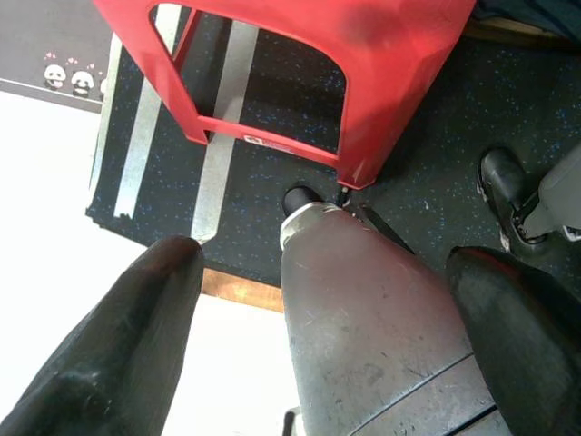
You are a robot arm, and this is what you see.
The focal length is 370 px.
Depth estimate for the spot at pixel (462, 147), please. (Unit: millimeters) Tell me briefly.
About 596 mm.
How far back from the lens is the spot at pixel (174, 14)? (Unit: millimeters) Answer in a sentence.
The camera is 594 mm from the spot at pixel (174, 14).
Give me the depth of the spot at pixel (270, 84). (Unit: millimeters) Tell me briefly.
Somewhere near 605 mm.
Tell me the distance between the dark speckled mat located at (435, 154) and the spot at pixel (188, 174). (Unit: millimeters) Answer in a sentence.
I'd say 420 mm.
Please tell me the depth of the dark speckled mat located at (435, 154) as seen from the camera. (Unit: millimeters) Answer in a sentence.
The dark speckled mat located at (435, 154) sits about 601 mm away.
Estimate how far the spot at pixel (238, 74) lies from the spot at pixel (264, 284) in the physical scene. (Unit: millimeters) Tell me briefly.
Around 368 mm.
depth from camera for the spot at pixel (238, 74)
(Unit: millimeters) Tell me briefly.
608 mm.
